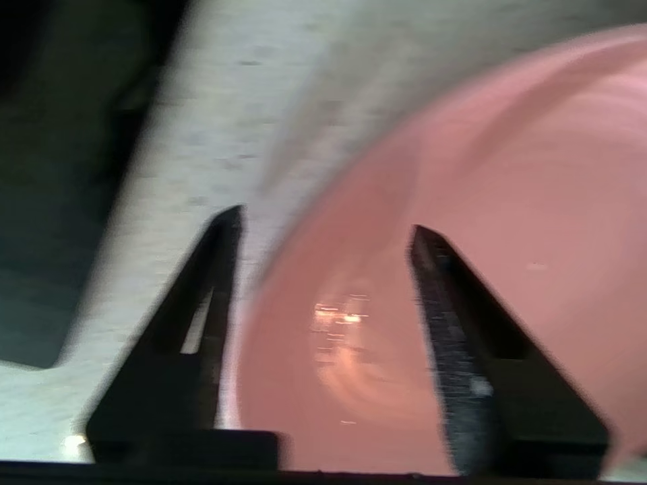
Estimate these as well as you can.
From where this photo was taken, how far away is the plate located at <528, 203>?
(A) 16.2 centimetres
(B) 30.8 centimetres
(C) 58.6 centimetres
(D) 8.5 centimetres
(A)

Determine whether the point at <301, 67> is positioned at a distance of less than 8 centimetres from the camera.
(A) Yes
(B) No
(B)

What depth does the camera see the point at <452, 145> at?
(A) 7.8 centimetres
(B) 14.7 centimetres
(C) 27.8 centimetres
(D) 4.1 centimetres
(B)

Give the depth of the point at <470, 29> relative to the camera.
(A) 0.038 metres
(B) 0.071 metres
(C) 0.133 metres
(C)

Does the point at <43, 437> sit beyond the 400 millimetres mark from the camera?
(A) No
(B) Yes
(A)

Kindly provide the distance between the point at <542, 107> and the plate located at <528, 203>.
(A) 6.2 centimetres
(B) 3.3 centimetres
(B)

